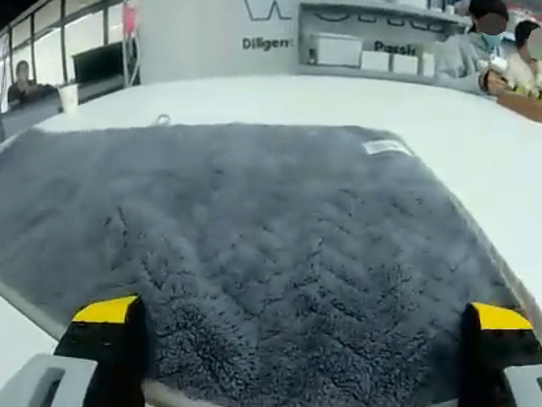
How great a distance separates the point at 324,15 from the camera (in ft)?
7.007

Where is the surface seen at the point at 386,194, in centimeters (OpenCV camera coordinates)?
(9.0, -0.6, 20.5)

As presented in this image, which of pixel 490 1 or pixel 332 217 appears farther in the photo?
pixel 490 1

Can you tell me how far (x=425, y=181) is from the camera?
0.221 m

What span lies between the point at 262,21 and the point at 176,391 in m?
2.823

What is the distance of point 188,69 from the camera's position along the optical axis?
2.518 m

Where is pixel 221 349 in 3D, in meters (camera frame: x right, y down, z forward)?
(-0.022, 0.062, 0.105)

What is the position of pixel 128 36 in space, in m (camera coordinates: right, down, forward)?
(-1.460, -1.592, 2.120)

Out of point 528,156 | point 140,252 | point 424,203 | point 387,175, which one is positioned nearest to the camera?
point 140,252

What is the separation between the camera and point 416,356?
3.61 inches

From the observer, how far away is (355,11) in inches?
80.75

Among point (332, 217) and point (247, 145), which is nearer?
point (332, 217)

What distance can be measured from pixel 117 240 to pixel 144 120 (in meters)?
0.383

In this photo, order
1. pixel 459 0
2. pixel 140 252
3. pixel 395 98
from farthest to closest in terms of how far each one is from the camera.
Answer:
pixel 459 0
pixel 395 98
pixel 140 252

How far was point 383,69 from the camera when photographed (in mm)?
1960

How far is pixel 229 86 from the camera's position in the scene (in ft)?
2.578

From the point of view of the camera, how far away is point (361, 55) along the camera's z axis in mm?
1973

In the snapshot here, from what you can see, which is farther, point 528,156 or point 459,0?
point 459,0

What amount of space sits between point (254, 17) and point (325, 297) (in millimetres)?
2798

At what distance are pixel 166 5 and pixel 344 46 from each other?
1.840m

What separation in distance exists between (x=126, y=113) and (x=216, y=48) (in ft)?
7.518

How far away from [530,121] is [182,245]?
895 mm

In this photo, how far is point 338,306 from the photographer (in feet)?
0.397
